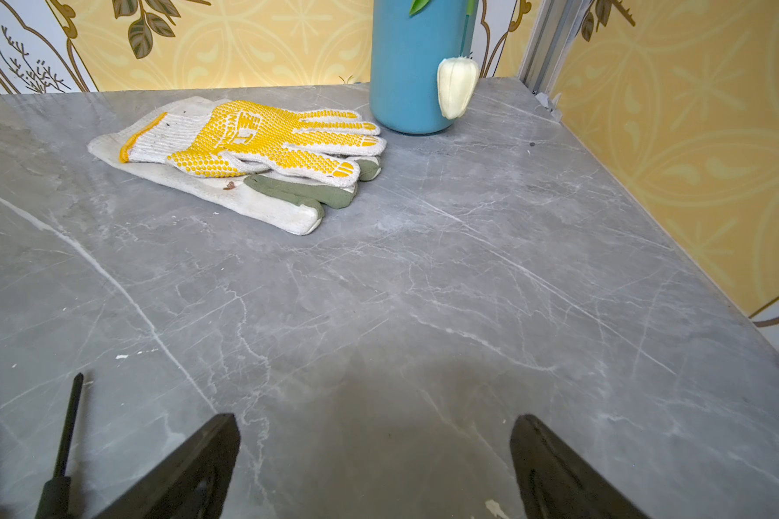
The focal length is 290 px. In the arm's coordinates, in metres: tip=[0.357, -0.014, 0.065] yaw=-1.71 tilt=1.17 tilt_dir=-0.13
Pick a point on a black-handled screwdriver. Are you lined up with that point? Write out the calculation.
Black-handled screwdriver: at (53, 507)
Spot straight below the gripper: (371, 464)
Offset right in the picture ≈ -0.135 m
Offset up in the picture ≈ -0.017 m
Picture right, in the arm's axes = (cos(yaw), sin(yaw)) = (cos(-1.71), sin(-1.71)) = (-0.139, -0.990)
Picture up, in the arm's axes = (-sin(yaw), cos(yaw)) = (0.990, -0.139)
Move = offset right * picture right + offset up * picture up = -0.135 * (-0.139, -0.990) + (-0.017) * (0.990, -0.139) = (0.002, 0.136) m
Target = tip + move = (0.357, -0.014) + (0.002, 0.136) = (0.359, 0.122) m
Length of the move = sqrt(0.002^2 + 0.136^2) = 0.136 m
Lined up (within 0.02 m)? 0.136 >= 0.02, so no
